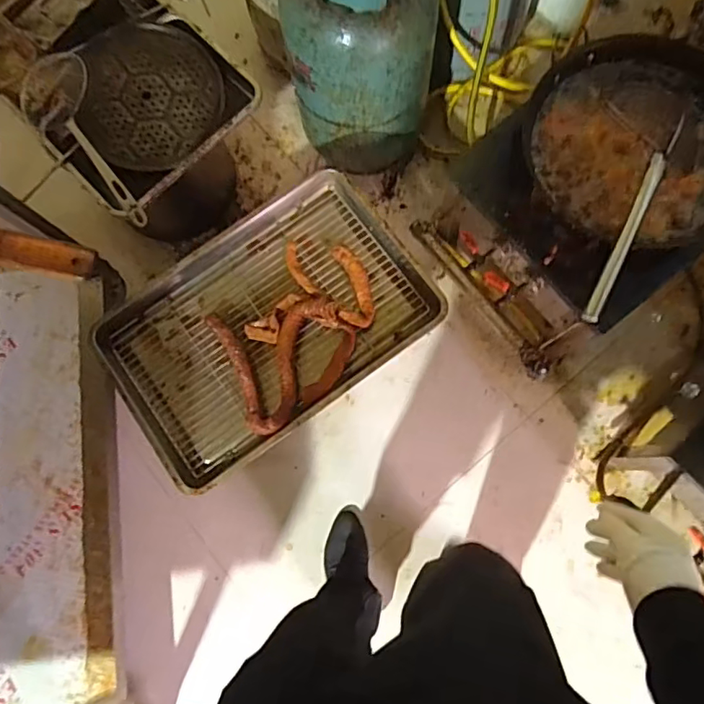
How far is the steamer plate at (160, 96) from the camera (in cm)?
114.0
